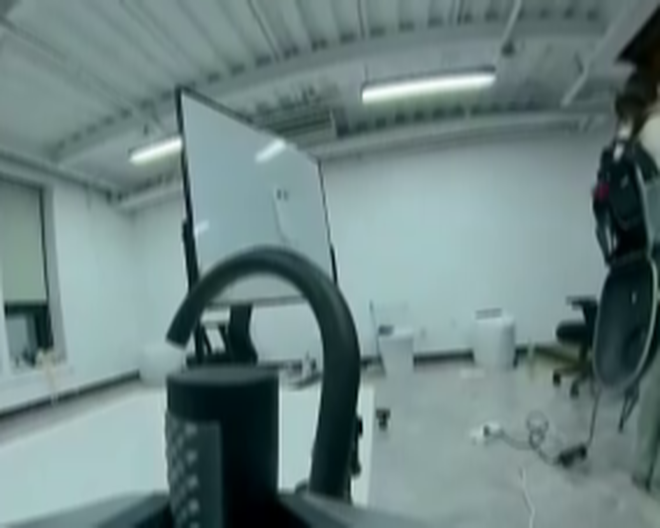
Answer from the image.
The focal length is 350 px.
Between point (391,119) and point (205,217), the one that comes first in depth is point (205,217).
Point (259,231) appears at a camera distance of 1.57 meters.
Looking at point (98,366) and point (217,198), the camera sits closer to point (217,198).
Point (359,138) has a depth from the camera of 4.00 meters.
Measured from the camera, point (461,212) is 4.14 meters away.
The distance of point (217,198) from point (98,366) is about 3.51 meters.
